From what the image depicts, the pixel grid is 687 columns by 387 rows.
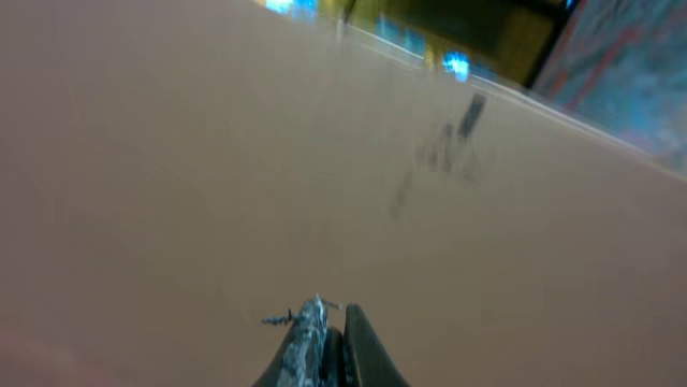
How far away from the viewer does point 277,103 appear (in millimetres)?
554

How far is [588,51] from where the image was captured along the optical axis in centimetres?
108.0

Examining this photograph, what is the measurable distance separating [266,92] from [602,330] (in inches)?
26.50

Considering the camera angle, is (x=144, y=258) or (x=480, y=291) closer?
(x=480, y=291)

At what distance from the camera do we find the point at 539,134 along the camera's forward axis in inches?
19.58

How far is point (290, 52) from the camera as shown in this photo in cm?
52.5

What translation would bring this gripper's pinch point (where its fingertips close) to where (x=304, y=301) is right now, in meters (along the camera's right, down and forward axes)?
(-0.065, 0.163, 0.533)

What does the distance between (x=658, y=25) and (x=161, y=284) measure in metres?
1.31

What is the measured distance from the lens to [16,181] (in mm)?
651

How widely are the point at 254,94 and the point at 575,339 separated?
0.67m

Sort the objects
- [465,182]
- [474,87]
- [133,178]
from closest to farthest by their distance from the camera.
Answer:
[474,87], [465,182], [133,178]

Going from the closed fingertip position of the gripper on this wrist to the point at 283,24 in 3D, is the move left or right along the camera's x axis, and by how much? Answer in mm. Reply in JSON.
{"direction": "left", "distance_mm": 84}

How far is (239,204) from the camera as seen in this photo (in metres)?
0.61

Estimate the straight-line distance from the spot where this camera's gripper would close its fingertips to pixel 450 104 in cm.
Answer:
47.4

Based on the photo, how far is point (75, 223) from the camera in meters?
0.65

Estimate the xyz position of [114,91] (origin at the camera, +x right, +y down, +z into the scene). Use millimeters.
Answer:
(-390, -172, 595)

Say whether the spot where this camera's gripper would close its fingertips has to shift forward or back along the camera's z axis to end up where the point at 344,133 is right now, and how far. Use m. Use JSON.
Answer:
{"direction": "forward", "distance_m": 0.459}

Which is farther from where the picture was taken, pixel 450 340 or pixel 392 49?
pixel 450 340

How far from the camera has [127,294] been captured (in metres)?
0.67

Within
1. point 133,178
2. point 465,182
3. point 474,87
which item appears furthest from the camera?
point 133,178

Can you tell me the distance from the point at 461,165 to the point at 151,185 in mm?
530

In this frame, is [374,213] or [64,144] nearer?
[374,213]

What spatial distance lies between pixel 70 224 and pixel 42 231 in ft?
0.21

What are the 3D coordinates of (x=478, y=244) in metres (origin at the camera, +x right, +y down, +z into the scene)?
(0.224, 0.086, 0.566)

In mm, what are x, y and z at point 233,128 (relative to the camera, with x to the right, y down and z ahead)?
(-178, -105, 578)

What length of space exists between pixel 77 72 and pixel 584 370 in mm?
1011

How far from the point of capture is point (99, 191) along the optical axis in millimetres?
635
